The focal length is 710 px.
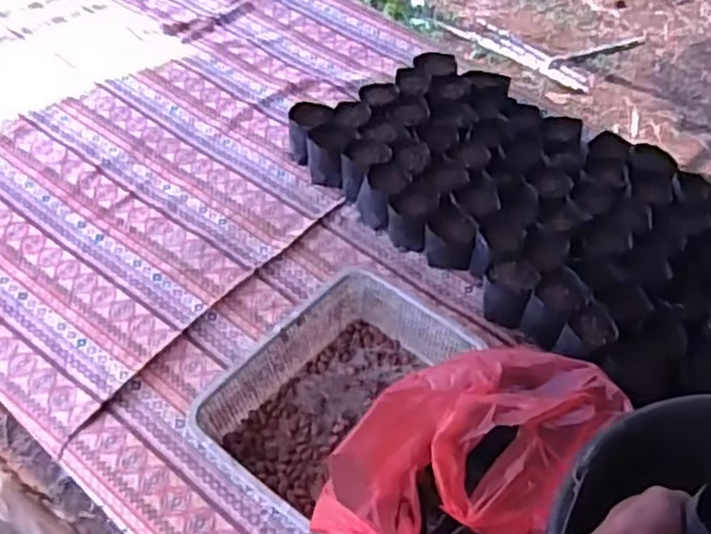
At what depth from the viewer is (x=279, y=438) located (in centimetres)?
80.3

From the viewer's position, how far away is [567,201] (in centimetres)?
96.0

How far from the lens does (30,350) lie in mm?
899

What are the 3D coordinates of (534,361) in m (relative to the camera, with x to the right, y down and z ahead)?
(0.190, 0.100, 0.729)

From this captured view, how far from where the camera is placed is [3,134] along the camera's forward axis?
116.2cm

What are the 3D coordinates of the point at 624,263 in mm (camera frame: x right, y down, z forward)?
(344, -4, 883)

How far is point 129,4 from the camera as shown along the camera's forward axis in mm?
1403

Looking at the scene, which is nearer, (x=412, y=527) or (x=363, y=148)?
(x=412, y=527)

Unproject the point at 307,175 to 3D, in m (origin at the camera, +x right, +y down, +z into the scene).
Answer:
(-0.069, -0.134, 1.093)

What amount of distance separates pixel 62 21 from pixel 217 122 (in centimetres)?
41.7

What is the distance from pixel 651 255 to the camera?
2.930ft

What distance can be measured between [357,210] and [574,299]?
1.149ft

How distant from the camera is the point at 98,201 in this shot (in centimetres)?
107.0

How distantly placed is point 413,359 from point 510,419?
25.6 centimetres

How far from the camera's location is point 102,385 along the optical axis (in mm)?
859

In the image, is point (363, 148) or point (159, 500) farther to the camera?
point (363, 148)

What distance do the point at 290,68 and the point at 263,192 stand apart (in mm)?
315

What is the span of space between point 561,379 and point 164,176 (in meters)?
0.676

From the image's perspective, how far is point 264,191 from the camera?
1.079m

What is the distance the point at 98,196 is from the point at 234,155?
0.208m

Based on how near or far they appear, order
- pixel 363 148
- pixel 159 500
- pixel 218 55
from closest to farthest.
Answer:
pixel 159 500
pixel 363 148
pixel 218 55

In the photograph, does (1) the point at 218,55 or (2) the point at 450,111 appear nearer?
(2) the point at 450,111

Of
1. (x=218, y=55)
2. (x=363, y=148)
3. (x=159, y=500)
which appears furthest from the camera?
(x=218, y=55)
